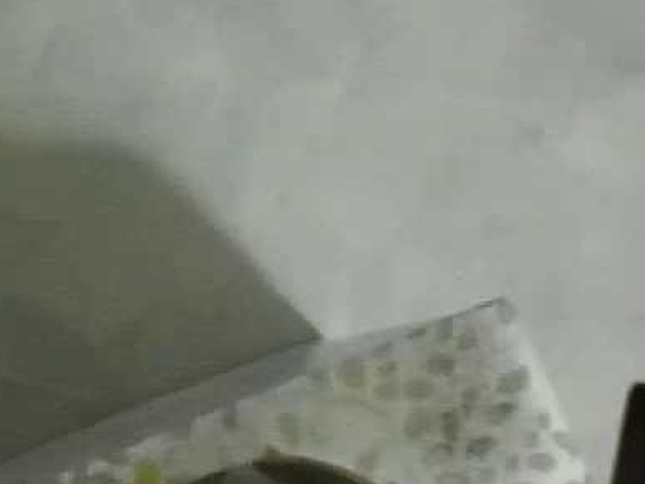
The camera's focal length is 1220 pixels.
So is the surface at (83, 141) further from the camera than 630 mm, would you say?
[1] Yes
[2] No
2

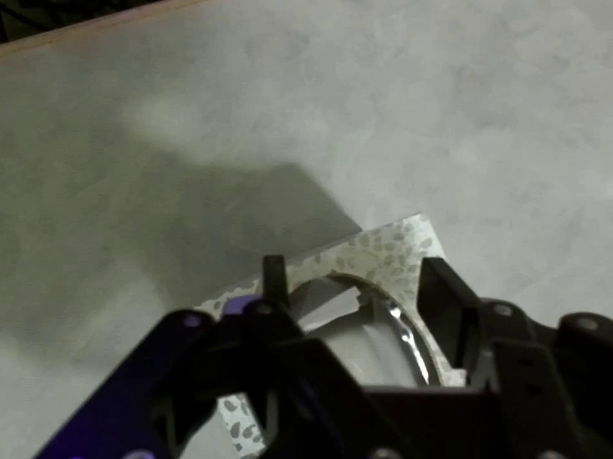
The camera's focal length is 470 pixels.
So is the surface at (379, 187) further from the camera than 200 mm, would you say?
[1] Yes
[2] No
1

